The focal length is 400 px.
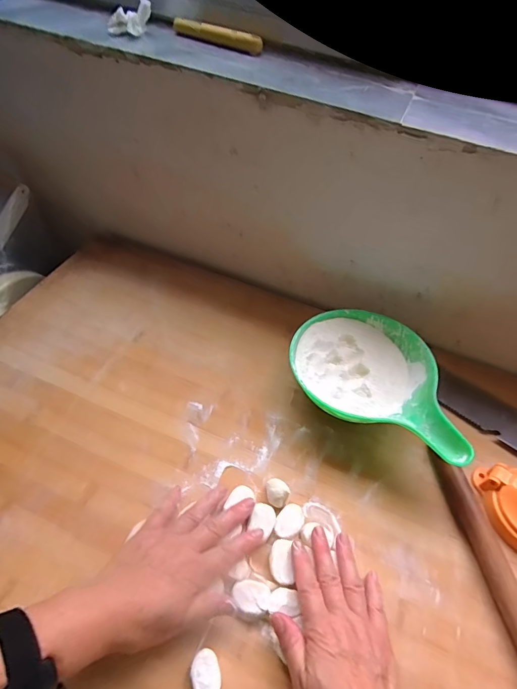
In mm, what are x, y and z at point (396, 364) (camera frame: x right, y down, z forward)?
(177, 26, 517)

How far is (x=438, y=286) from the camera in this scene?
52.6 cm

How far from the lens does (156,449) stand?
467mm

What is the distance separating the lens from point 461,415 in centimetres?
52.1

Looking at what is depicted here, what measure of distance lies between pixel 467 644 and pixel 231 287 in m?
0.510

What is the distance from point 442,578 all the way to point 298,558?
153 millimetres

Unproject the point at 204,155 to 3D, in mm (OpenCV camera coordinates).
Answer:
(-73, -256, 543)

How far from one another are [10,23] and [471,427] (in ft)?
2.541

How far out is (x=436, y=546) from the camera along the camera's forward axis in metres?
0.424

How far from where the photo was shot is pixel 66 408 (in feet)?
1.607

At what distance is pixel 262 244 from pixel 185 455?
13.08 inches

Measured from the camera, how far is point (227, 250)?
0.641 m

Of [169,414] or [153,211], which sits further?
[153,211]

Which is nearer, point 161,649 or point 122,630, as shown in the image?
point 122,630

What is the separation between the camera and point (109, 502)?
0.427m

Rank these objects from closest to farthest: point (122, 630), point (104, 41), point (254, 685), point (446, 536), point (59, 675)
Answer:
point (59, 675), point (122, 630), point (254, 685), point (446, 536), point (104, 41)

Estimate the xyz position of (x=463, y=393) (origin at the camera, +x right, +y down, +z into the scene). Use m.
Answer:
(0.283, 0.068, 0.556)

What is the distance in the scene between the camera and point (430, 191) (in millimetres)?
449

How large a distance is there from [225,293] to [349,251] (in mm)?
196

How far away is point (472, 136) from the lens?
1.351ft

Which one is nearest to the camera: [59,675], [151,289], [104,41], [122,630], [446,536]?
[59,675]

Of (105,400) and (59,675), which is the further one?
(105,400)

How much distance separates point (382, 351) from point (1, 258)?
1.933ft
